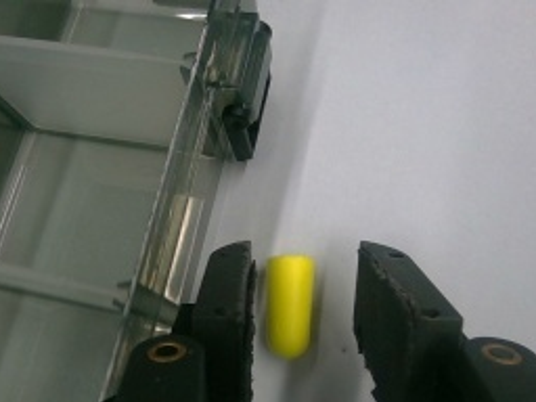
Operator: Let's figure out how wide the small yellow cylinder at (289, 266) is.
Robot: I'd say 1.1 cm.
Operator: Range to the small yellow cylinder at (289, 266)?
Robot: Approximately 11.1 cm.
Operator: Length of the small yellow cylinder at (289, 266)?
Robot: 2.4 cm or so.
